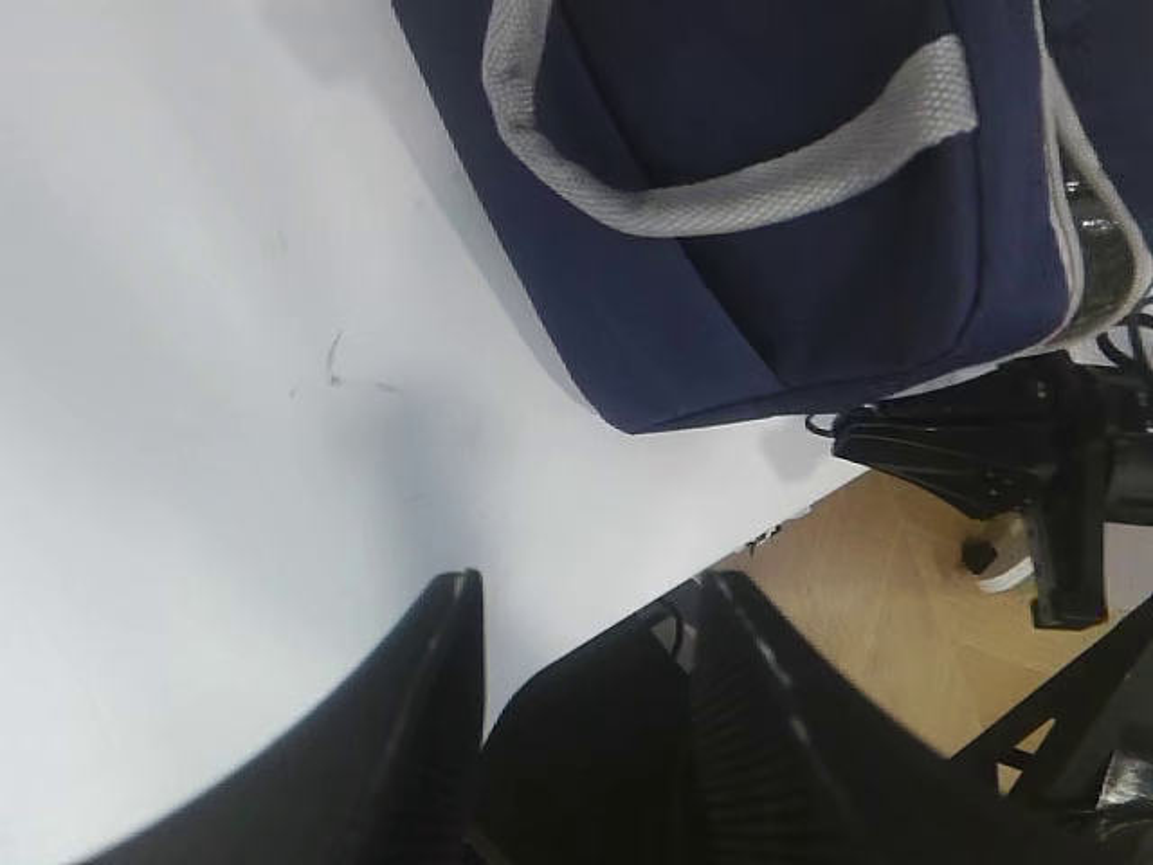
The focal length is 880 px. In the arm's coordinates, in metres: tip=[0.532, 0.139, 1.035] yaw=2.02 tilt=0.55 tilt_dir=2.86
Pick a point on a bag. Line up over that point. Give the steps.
Bag: pixel (793, 233)
Going straight down, the gripper lands at: (347, 497)
Gap right in the picture ≈ 0.099 m
Gap up in the picture ≈ 0.083 m
Picture right, in the arm's axes = (cos(yaw), sin(yaw)) = (cos(2.02), sin(2.02)) = (-0.434, 0.901)
Picture up, in the arm's axes = (-sin(yaw), cos(yaw)) = (-0.901, -0.434)
Move = gap right · picture right + gap up · picture up = 0.099 · (-0.434, 0.901) + 0.083 · (-0.901, -0.434) = (-0.118, 0.053) m
Goal = tip + move = (0.532, 0.139) + (-0.118, 0.053) = (0.414, 0.192) m
Length of the move = √((-0.118)² + 0.053²) = 0.129 m
Lined up already (within 0.02 m)? 0.129 ≥ 0.02, so no
